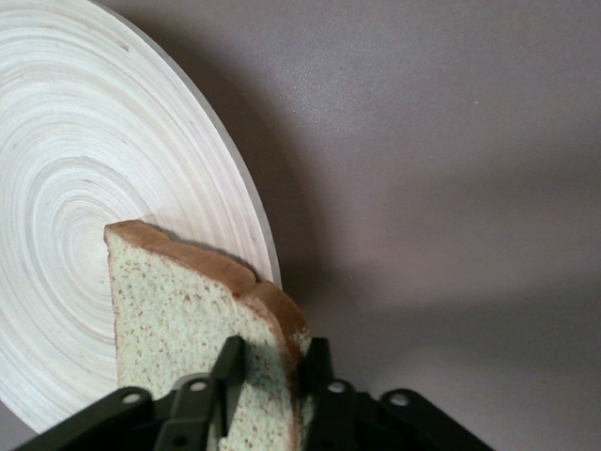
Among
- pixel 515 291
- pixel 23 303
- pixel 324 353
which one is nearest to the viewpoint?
pixel 324 353

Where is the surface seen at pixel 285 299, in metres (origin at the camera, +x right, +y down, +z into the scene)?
(-0.007, 0.030, 0.151)

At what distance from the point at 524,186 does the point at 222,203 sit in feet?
0.436

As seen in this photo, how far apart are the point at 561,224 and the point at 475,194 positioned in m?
0.036

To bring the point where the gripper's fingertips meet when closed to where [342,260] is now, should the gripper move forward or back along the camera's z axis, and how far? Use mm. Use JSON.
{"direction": "forward", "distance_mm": 28}

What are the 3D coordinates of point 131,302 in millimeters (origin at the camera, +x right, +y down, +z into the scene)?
(-95, 42, 202)

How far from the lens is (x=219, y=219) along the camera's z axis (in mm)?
175

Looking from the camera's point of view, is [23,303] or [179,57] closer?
[179,57]

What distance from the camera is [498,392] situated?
0.178 m

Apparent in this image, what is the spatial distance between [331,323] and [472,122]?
0.123 meters

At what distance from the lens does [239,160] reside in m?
0.157

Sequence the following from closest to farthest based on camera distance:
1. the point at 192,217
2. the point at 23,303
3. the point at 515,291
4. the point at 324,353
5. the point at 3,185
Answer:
the point at 324,353, the point at 515,291, the point at 192,217, the point at 3,185, the point at 23,303

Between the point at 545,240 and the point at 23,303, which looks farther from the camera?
the point at 23,303

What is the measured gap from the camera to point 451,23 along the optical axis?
0.149m

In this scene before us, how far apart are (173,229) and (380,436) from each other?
147 millimetres

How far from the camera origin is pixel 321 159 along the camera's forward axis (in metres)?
0.183

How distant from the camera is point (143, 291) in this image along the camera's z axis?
192mm

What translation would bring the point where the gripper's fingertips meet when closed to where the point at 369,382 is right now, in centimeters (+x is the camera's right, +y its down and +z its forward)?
(4.8, 2.8, 3.9)

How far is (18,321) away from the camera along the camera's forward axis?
291 millimetres

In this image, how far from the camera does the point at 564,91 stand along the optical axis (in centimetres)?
14.1

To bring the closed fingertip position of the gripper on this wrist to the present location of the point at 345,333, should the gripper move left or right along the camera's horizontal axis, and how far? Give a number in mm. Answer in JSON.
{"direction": "right", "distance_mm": 34}

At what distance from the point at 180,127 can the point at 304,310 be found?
117mm

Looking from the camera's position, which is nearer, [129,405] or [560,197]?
[129,405]

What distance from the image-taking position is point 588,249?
0.493 ft

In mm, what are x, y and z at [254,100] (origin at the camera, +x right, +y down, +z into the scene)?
(-25, -66, 189)

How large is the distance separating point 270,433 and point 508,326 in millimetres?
118

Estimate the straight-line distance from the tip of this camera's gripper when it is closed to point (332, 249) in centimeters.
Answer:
6.2
